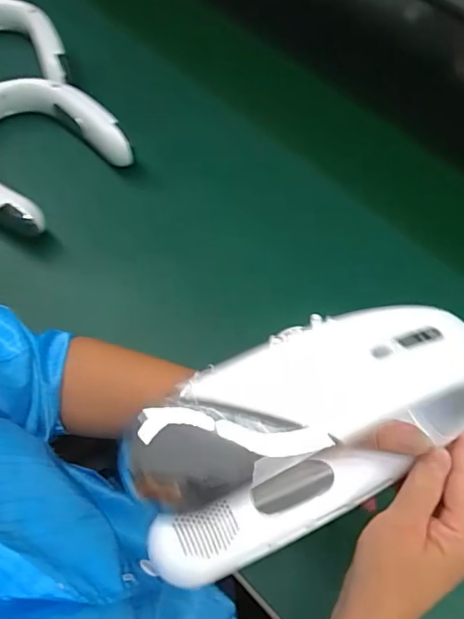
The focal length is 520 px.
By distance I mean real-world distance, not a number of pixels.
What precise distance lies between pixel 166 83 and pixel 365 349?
27.74 inches

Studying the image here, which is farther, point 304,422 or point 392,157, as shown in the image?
point 392,157

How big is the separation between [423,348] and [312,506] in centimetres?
15.9

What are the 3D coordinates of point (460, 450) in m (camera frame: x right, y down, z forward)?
(0.146, 0.090, 0.326)

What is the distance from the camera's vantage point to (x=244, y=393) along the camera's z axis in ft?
0.682

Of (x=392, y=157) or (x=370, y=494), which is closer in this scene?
(x=370, y=494)

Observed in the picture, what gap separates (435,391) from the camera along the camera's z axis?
21.7 cm

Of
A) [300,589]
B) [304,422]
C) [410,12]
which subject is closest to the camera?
[304,422]

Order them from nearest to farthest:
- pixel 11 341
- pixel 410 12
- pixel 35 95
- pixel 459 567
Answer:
pixel 459 567 → pixel 11 341 → pixel 35 95 → pixel 410 12

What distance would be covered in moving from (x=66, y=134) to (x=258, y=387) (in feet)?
1.845

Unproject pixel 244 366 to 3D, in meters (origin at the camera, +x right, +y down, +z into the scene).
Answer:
(0.005, 0.025, 0.220)

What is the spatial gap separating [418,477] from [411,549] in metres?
0.043

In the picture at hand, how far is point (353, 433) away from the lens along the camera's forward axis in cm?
20.3

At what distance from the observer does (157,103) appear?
804mm

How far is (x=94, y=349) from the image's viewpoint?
0.440m

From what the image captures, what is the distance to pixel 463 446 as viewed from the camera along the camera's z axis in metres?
0.326

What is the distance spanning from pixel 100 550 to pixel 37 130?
1.731 feet

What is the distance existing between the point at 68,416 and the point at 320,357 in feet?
0.958

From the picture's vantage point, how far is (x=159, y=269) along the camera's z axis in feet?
2.560

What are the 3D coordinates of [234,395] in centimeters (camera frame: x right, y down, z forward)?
(0.1, 3.5, 20.8)

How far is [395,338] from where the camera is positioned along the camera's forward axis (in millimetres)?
228

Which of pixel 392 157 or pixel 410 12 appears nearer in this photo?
pixel 392 157

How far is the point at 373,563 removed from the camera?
307 mm
